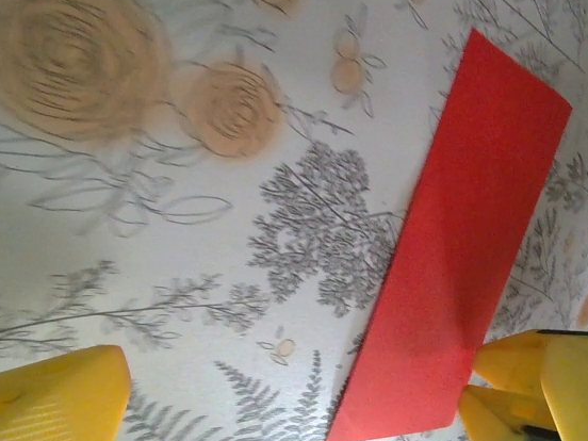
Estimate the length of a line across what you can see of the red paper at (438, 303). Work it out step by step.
Actual size: about 19.8 cm
Edges: (392, 434), (522, 68)
Size in pixels = sqrt((522 - 392)^2 + (434 - 68)^2) = 388 px
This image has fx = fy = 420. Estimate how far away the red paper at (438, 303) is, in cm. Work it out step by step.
Depth = focal length * actual size / size in pixels = 420 * 19.8 / 388 = 21.4 cm
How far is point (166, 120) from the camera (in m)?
0.11
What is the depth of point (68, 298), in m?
0.11
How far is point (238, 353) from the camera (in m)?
0.15
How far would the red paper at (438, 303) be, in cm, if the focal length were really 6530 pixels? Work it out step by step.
Depth = focal length * actual size / size in pixels = 6530 * 19.8 / 388 = 333.2 cm
